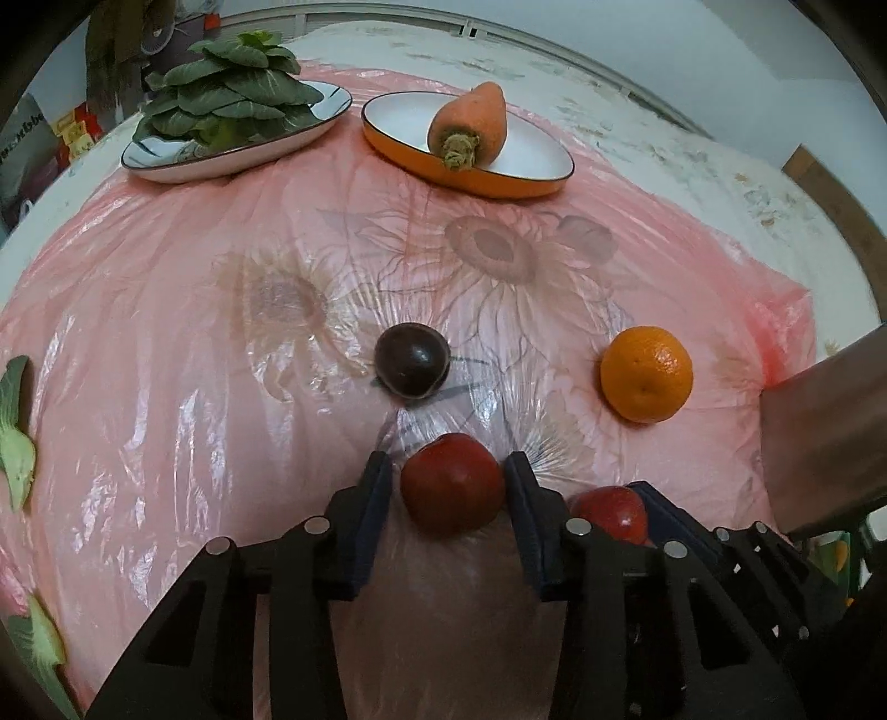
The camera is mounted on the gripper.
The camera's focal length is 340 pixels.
Prompt: To move the plate at <233, 155> away from the middle of the image, do I slide it left or right?
Response: left

Prompt: Does the plate at <233, 155> appear somewhere other than right of the photo's centre?
Response: yes

